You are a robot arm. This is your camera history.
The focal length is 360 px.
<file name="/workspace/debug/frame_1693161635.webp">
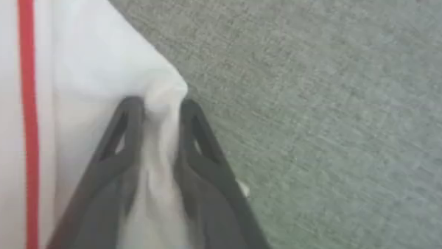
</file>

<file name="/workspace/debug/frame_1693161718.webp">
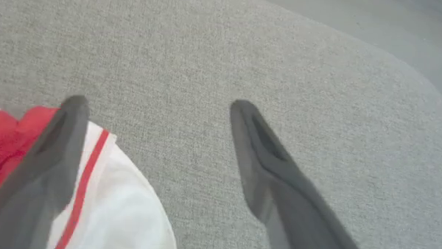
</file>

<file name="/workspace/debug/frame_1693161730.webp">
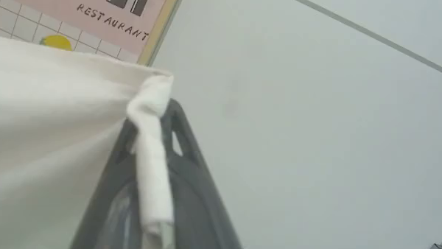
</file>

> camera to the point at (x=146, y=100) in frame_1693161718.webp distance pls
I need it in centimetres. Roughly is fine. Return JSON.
{"estimate_cm": 20}
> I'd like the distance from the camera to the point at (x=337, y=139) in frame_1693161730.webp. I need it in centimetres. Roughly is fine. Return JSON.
{"estimate_cm": 118}
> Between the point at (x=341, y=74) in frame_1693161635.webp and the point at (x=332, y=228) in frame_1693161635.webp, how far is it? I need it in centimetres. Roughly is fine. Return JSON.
{"estimate_cm": 4}
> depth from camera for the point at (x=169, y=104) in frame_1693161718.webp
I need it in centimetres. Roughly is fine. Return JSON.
{"estimate_cm": 21}
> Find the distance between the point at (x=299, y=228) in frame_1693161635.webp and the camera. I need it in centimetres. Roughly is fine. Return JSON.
{"estimate_cm": 10}
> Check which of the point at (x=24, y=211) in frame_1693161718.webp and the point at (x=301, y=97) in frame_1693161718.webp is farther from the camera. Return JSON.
{"estimate": "point at (x=301, y=97) in frame_1693161718.webp"}
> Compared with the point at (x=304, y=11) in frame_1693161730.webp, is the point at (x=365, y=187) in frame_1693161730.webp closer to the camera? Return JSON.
{"estimate": false}
